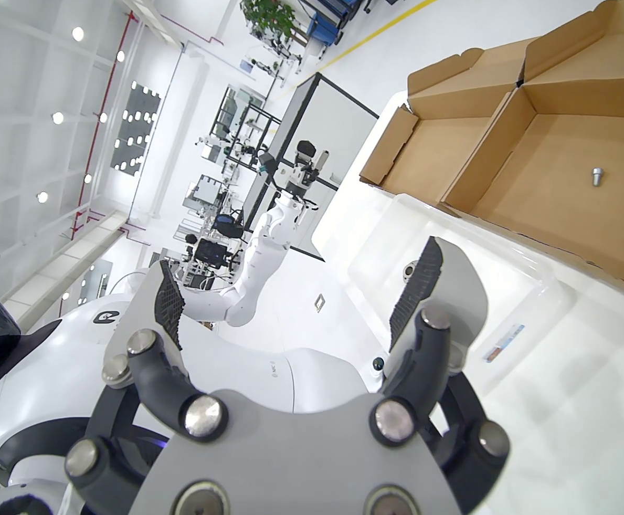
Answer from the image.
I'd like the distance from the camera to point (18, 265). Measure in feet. About 13.1 feet.
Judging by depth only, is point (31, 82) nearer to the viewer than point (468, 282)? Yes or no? No.
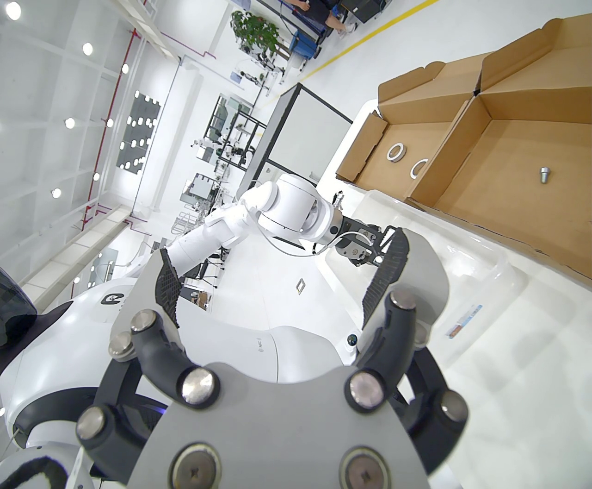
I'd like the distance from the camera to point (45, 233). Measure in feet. About 14.5 feet.
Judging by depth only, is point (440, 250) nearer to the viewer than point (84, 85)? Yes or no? Yes.
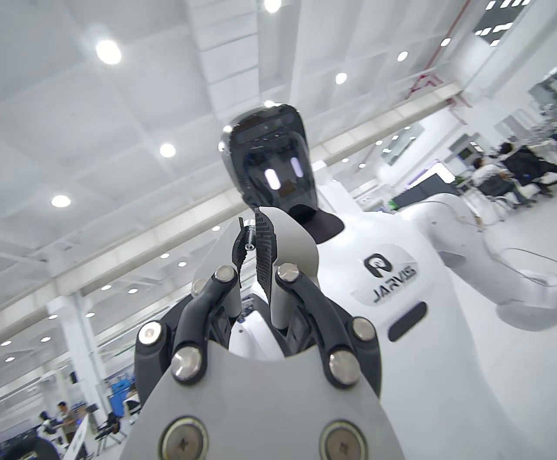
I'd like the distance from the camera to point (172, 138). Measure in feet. About 11.9 feet.
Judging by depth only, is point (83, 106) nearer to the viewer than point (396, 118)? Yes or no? Yes.
